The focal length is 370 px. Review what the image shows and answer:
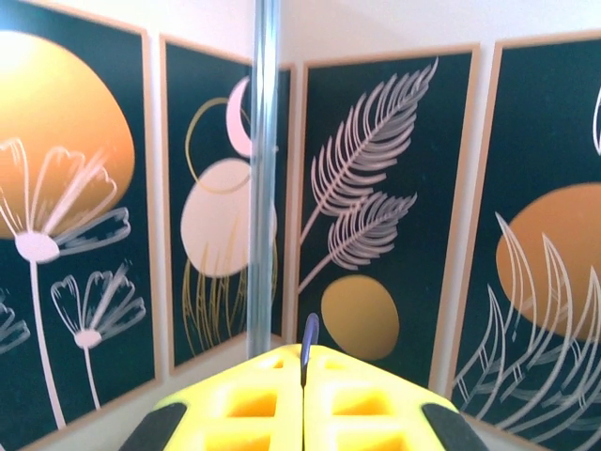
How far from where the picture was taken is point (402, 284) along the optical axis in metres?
0.695

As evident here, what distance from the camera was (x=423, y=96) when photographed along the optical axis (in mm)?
618

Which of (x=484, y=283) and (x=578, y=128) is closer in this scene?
(x=578, y=128)

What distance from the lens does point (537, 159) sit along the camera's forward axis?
1.762 feet

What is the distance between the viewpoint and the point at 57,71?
49.4cm

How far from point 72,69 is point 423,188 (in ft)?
1.858

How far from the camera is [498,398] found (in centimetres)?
62.1

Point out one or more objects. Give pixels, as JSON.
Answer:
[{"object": "thin dark blue cable", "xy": [309, 341]}]

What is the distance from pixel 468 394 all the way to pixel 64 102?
2.597ft

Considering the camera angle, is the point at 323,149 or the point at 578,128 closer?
the point at 578,128

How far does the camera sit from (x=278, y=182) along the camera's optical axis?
831mm

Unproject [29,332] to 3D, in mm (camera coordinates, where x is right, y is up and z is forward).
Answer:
(-381, -148, 520)

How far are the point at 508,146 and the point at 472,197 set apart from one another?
0.304 feet

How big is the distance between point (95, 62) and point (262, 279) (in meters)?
0.543

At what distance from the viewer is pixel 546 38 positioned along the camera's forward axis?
1.669 feet

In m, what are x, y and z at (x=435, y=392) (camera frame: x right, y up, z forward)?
(0.254, -0.307, 0.687)

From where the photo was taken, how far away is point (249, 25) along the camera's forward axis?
0.751 meters

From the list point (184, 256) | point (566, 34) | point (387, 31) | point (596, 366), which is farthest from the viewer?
point (184, 256)
